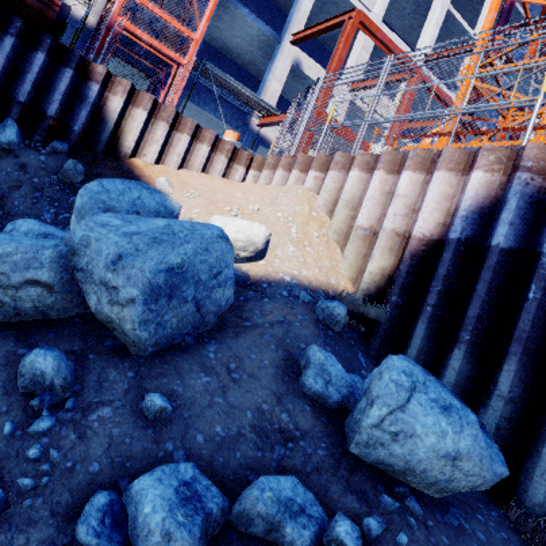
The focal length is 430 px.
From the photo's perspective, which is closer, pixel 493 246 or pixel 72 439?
pixel 72 439

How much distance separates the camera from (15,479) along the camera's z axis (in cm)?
239

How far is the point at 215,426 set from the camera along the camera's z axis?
125 inches

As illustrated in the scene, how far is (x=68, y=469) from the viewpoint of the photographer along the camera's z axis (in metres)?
2.54

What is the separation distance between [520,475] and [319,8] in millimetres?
22896

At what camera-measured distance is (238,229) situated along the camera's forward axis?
554 centimetres

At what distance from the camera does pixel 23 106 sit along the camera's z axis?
6.61m

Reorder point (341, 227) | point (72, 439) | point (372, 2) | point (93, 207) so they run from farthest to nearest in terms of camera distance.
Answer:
point (372, 2) → point (341, 227) → point (93, 207) → point (72, 439)

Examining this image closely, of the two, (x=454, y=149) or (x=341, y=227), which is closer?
(x=454, y=149)

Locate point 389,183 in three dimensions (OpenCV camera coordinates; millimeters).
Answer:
(1682, -1368, 6557)

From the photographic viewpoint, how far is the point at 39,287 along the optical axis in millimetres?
3389

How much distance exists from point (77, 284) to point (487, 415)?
13.4 ft

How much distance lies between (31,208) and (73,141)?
78.2 inches

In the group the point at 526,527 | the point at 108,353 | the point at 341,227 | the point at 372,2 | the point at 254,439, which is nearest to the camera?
the point at 254,439

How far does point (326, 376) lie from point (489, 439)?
1.40 metres

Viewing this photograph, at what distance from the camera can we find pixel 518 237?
499 centimetres

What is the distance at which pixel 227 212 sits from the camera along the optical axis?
7.25 m

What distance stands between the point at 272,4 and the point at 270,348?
76.6 ft

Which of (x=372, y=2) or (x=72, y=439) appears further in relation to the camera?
(x=372, y=2)

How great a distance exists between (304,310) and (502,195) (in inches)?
104

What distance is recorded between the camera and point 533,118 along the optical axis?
5542mm

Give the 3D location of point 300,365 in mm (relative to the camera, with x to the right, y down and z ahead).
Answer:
(213, 798, 4008)

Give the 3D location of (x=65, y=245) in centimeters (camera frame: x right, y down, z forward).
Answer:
(-178, -24, 348)
